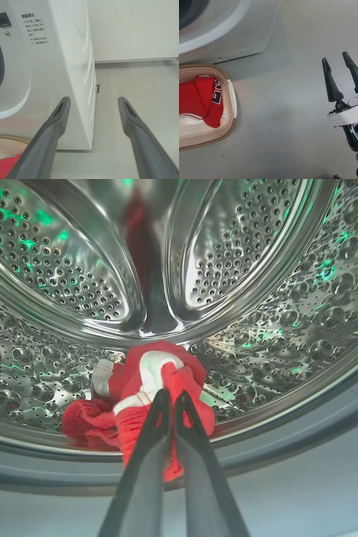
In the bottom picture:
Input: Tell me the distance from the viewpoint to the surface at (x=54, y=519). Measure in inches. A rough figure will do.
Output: 5 inches
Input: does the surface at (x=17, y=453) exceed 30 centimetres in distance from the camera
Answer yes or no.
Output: No
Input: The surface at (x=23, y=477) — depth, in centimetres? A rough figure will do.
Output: 13 centimetres
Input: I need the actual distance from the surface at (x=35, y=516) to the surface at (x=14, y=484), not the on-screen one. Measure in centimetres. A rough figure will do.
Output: 2 centimetres
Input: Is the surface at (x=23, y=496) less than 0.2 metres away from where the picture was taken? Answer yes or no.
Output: Yes
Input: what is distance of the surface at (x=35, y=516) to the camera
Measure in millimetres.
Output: 117 millimetres
